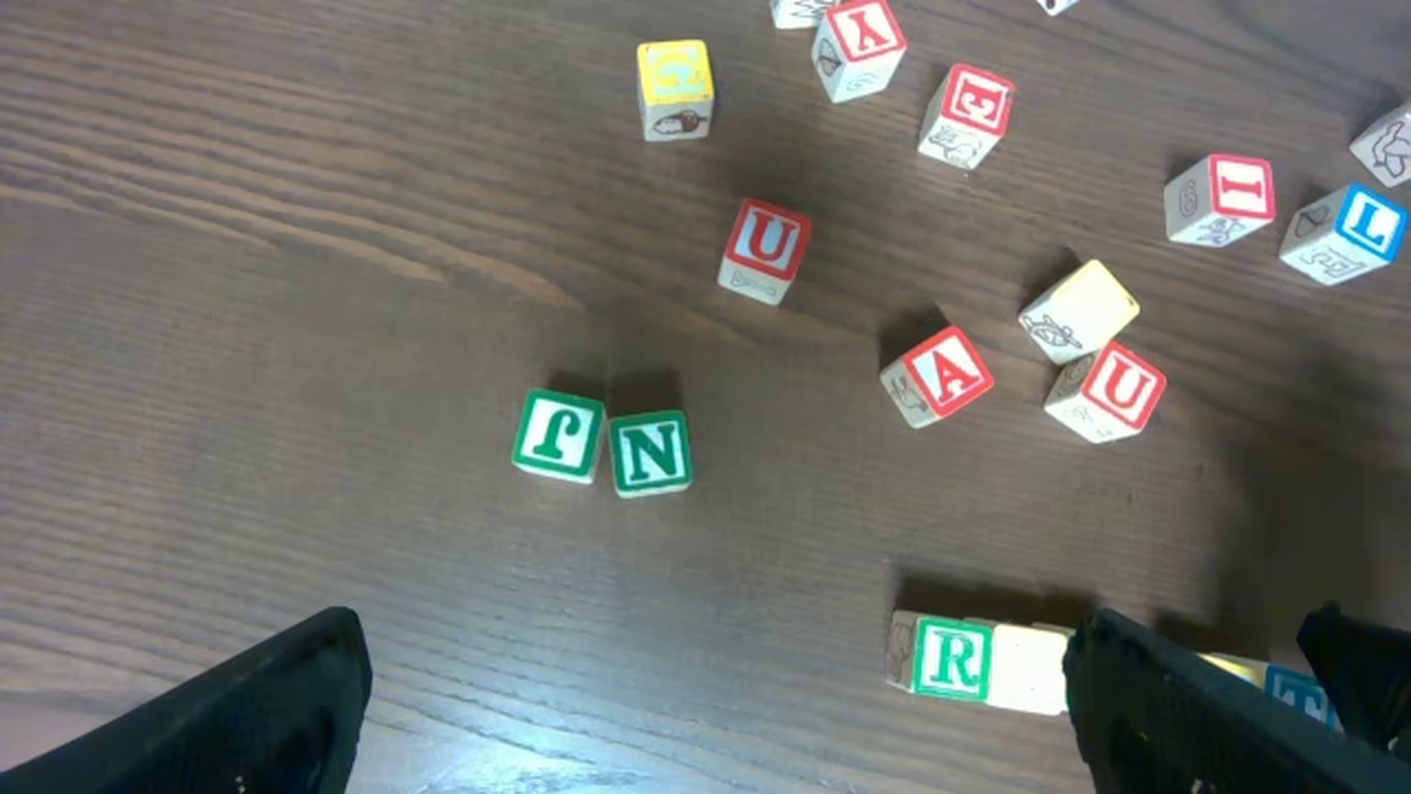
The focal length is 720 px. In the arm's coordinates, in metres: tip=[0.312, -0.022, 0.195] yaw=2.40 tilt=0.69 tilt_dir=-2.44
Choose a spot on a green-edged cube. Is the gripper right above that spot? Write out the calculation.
Green-edged cube: pixel (649, 437)
Going straight down, the gripper lands at: (650, 594)
Gap right in the picture ≈ -0.004 m
Gap up in the picture ≈ 0.059 m
Picture right, in the arm's axes = (cos(yaw), sin(yaw)) = (cos(2.40), sin(2.40)) = (-0.737, 0.675)
Picture up, in the arm's axes = (-sin(yaw), cos(yaw)) = (-0.675, -0.737)
Move = gap right · picture right + gap up · picture up = -0.004 · (-0.737, 0.675) + 0.059 · (-0.675, -0.737) = (-0.037, -0.046) m
Target = tip + move = (0.312, -0.022) + (-0.037, -0.046) = (0.275, -0.068) m
Length of the move = √((-0.037)² + (-0.046)²) = 0.059 m
Lined up (within 0.02 m)? 0.059 ≥ 0.02, so no
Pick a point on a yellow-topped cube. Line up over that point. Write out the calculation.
Yellow-topped cube: pixel (673, 78)
Going straight down, the gripper lands at: (650, 594)
Gap right in the picture ≈ 0.002 m
Gap up in the picture ≈ 0.214 m
Picture right, in the arm's axes = (cos(yaw), sin(yaw)) = (cos(2.40), sin(2.40)) = (-0.737, 0.675)
Picture up, in the arm's axes = (-sin(yaw), cos(yaw)) = (-0.675, -0.737)
Move = gap right · picture right + gap up · picture up = 0.002 · (-0.737, 0.675) + 0.214 · (-0.675, -0.737) = (-0.146, -0.156) m
Target = tip + move = (0.312, -0.022) + (-0.146, -0.156) = (0.166, -0.178) m
Length of the move = √((-0.146)² + (-0.156)²) = 0.214 m
Already lined up (within 0.02 m)? 0.214 ≥ 0.02, so no
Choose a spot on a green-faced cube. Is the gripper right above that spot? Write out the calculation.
Green-faced cube: pixel (561, 422)
Going straight down, the gripper lands at: (650, 594)
Gap right in the picture ≈ -0.037 m
Gap up in the picture ≈ 0.064 m
Picture right, in the arm's axes = (cos(yaw), sin(yaw)) = (cos(2.40), sin(2.40)) = (-0.737, 0.675)
Picture up, in the arm's axes = (-sin(yaw), cos(yaw)) = (-0.675, -0.737)
Move = gap right · picture right + gap up · picture up = -0.037 · (-0.737, 0.675) + 0.064 · (-0.675, -0.737) = (-0.016, -0.072) m
Target = tip + move = (0.312, -0.022) + (-0.016, -0.072) = (0.296, -0.094) m
Length of the move = √((-0.016)² + (-0.072)²) = 0.074 m
Lined up (within 0.02 m)? 0.074 ≥ 0.02, so no
